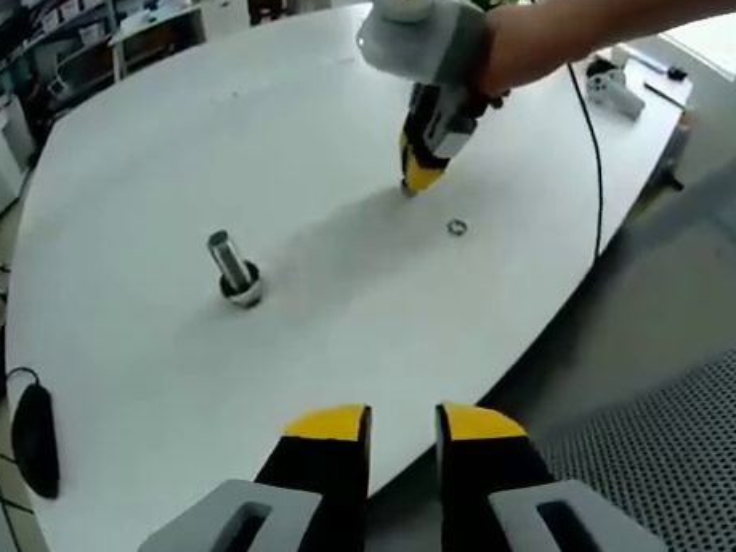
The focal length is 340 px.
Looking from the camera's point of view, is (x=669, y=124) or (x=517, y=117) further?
(x=669, y=124)

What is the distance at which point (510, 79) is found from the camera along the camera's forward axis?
0.19 meters

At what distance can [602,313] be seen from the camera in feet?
0.81

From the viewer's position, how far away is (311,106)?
1.531 ft

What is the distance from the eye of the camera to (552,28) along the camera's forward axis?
5.89 inches

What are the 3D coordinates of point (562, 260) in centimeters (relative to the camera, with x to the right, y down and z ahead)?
(18.4, -1.3, 28.7)

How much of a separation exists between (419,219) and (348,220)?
0.07 meters

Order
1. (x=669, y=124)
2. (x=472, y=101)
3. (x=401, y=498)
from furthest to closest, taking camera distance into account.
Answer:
(x=669, y=124) > (x=472, y=101) > (x=401, y=498)

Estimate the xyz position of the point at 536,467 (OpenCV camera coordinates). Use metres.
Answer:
(0.040, 0.048, 0.066)

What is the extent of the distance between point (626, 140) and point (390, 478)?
2.017ft

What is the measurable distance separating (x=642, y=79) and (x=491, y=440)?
1.26 m

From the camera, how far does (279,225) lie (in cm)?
32.3

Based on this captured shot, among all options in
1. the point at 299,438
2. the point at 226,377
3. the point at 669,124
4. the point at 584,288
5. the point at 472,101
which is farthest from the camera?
the point at 669,124

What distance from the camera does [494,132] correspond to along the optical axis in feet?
1.37

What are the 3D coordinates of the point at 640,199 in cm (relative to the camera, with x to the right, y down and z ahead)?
(39.3, -10.6, 36.7)

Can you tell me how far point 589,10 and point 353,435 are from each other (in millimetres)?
259

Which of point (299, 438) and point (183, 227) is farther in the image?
point (183, 227)

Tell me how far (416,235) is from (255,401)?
199mm

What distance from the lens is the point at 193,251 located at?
12.15 inches

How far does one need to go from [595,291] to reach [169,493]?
1.317 ft

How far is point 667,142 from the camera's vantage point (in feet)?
1.48

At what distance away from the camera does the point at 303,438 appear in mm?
90

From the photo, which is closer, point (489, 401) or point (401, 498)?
point (401, 498)
